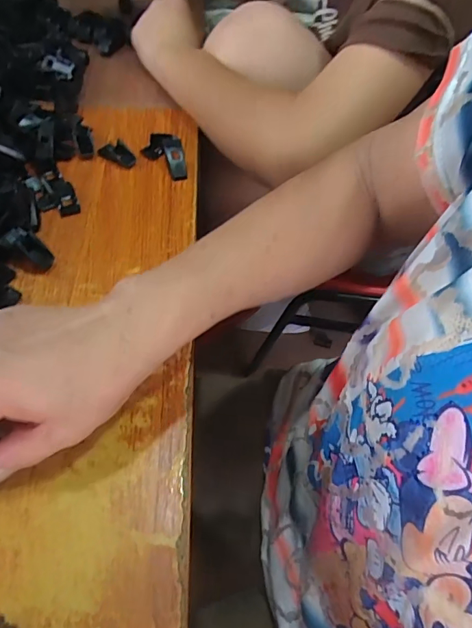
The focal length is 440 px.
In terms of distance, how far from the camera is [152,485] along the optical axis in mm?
261

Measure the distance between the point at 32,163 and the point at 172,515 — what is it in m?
0.358

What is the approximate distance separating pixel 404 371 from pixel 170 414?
0.152m

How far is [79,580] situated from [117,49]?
615mm

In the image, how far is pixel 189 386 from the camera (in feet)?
1.004

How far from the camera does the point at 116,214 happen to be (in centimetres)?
40.8

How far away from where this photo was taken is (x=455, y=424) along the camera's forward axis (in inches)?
7.41

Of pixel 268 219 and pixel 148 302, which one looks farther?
pixel 268 219

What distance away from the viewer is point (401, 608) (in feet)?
0.694

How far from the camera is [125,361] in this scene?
0.753 ft

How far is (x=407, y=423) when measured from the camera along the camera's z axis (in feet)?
0.678

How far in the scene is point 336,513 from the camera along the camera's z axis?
26.1 centimetres

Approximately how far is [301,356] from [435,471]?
0.877m

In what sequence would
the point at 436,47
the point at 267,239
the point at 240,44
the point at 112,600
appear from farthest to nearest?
the point at 240,44 → the point at 436,47 → the point at 267,239 → the point at 112,600

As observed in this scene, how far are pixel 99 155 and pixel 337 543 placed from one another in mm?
411

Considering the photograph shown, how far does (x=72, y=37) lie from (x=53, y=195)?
0.349 metres

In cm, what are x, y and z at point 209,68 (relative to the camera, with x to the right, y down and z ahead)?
(-2.8, -25.8, 47.8)

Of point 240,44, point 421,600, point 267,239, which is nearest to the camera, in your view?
point 421,600

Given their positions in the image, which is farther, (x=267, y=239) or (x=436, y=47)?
(x=436, y=47)

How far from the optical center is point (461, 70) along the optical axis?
252mm

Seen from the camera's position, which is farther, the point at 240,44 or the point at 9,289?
the point at 240,44

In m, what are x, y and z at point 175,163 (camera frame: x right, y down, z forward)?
(-0.060, -0.149, 0.445)

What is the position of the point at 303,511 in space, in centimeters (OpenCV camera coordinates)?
(4.9, 14.6, 32.2)
